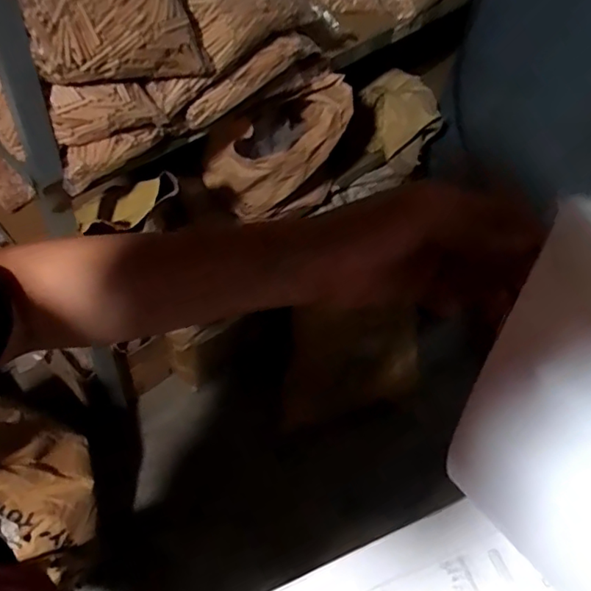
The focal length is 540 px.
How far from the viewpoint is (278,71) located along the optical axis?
89.0 centimetres

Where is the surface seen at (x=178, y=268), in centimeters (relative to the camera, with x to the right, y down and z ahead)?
(-7.7, -1.8, 34.7)

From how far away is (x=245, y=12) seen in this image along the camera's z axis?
765 millimetres

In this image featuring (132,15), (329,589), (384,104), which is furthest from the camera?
(384,104)

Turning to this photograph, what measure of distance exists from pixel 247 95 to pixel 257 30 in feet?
0.353

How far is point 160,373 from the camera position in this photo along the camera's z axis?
4.633 ft

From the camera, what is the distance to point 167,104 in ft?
2.584

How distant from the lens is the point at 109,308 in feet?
1.147

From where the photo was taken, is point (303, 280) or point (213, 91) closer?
point (303, 280)

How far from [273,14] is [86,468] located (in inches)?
35.69

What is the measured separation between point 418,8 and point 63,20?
874 millimetres

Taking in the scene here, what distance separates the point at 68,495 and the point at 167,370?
469mm

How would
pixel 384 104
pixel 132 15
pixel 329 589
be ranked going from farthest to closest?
pixel 384 104 > pixel 132 15 > pixel 329 589

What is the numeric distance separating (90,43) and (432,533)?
24.85 inches

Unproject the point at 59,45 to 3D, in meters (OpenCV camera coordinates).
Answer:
(-0.283, -0.301, 0.618)

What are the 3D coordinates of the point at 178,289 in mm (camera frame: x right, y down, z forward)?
(-77, -4, 348)

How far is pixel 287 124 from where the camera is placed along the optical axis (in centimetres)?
117.5

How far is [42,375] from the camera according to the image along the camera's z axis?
4.586 feet

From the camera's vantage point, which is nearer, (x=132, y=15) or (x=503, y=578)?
(x=503, y=578)

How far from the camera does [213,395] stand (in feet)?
4.823

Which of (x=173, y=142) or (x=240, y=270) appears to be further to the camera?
(x=173, y=142)

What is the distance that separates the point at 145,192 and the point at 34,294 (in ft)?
2.049

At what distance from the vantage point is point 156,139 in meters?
0.834
